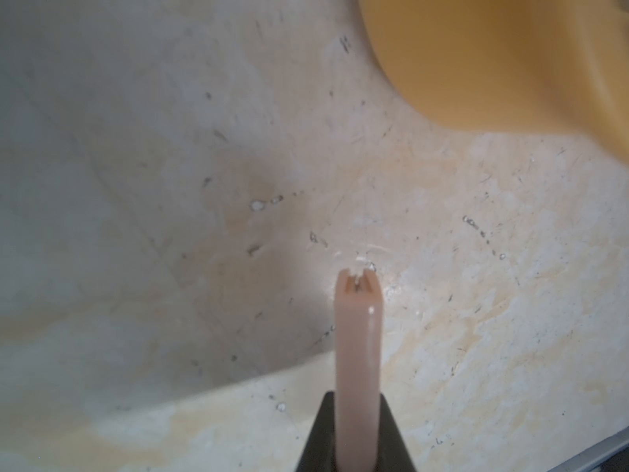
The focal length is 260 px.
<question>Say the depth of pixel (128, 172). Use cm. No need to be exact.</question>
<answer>It's about 8 centimetres away.</answer>
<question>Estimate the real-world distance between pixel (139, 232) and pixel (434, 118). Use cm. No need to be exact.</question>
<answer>My estimate is 9 centimetres.</answer>
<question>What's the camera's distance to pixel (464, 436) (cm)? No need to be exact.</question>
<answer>Approximately 15 centimetres.</answer>
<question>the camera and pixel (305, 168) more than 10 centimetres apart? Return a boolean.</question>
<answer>false</answer>
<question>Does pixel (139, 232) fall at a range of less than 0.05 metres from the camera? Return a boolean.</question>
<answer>false</answer>
